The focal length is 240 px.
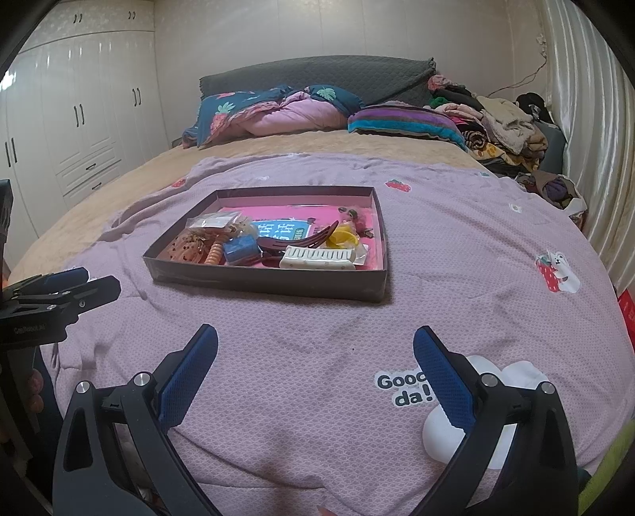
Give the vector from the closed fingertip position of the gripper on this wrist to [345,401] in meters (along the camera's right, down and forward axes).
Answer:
(0.022, 0.071, 0.034)

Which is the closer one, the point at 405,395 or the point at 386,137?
the point at 405,395

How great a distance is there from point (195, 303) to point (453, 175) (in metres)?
0.649

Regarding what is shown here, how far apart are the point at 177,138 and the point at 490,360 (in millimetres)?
3166

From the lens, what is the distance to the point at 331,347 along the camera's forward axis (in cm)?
20.4

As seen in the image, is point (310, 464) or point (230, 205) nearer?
point (310, 464)

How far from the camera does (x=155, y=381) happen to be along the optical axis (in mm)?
61

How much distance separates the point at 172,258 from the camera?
29.0cm

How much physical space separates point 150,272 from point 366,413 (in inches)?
12.14

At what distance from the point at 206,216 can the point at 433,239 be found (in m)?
0.327

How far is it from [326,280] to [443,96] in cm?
190.2

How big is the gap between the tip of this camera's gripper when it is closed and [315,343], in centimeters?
8.6

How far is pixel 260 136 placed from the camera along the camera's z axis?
127.1 centimetres

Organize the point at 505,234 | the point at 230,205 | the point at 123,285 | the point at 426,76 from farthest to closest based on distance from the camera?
1. the point at 426,76
2. the point at 230,205
3. the point at 505,234
4. the point at 123,285

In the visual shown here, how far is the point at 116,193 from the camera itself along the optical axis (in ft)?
2.490

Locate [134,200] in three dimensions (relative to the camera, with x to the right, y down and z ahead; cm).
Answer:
(-60.0, -20.0, 62.8)

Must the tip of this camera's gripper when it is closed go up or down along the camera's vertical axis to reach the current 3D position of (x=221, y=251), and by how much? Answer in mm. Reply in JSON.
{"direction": "up", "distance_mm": 50}

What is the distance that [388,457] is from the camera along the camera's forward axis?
124 millimetres

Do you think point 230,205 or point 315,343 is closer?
point 315,343

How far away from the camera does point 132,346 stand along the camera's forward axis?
0.655 ft

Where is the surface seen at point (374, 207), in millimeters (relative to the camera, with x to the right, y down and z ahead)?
(95, -86, 380)

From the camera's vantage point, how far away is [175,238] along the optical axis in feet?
1.097

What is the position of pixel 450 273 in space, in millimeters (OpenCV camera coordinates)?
(161, 15, 258)

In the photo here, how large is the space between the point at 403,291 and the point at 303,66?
2.204 meters

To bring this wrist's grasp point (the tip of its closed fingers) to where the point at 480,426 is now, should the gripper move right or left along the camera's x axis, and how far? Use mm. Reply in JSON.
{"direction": "right", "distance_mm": 45}

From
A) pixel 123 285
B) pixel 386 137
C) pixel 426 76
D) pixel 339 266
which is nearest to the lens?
pixel 339 266

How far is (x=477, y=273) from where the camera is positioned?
25.4 cm
